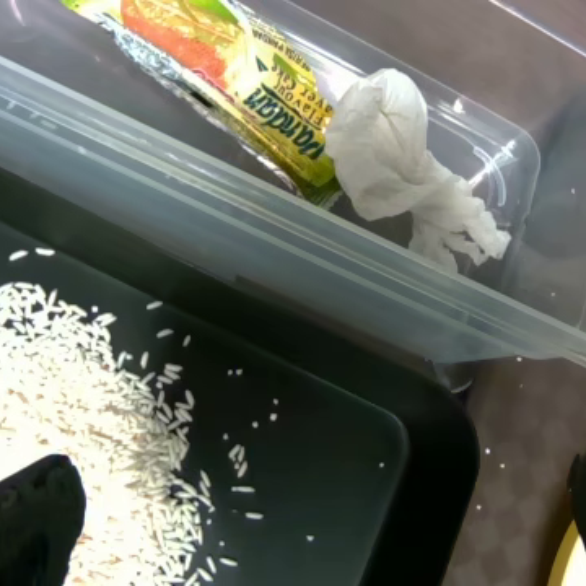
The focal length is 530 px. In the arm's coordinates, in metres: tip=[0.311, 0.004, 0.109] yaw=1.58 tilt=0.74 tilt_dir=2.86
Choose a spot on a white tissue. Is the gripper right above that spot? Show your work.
White tissue: at (393, 178)
Going straight down, the gripper lands at: (243, 452)
Offset right in the image: about 0.044 m
Offset up in the image: about 0.098 m
Image right, in the arm's axes = (cos(yaw), sin(yaw)) = (cos(1.58), sin(1.58)) = (-0.009, 1.000)
Image up, in the arm's axes = (-sin(yaw), cos(yaw)) = (-1.000, -0.009)
Move = offset right * image right + offset up * image up = 0.044 * (-0.009, 1.000) + 0.098 * (-1.000, -0.009) = (-0.098, 0.043) m
Target = tip + move = (0.311, 0.004) + (-0.098, 0.043) = (0.213, 0.047) m
Length of the move = sqrt((-0.098)^2 + 0.043^2) = 0.107 m
Lined up (within 0.02 m)? 0.107 >= 0.02, so no
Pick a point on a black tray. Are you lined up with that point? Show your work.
Black tray: at (363, 458)
Going straight down, the gripper lands at: (243, 452)
Offset right in the image: about 0.049 m
Offset up in the image: about -0.002 m
Image right, in the arm's axes = (cos(yaw), sin(yaw)) = (cos(1.58), sin(1.58)) = (-0.009, 1.000)
Image up, in the arm's axes = (-sin(yaw), cos(yaw)) = (-1.000, -0.009)
Move = offset right * image right + offset up * image up = 0.049 * (-0.009, 1.000) + (-0.002) * (-1.000, -0.009) = (0.002, 0.049) m
Target = tip + move = (0.311, 0.004) + (0.002, 0.049) = (0.313, 0.053) m
Length of the move = sqrt(0.002^2 + 0.049^2) = 0.049 m
Lined up (within 0.02 m)? 0.049 >= 0.02, so no
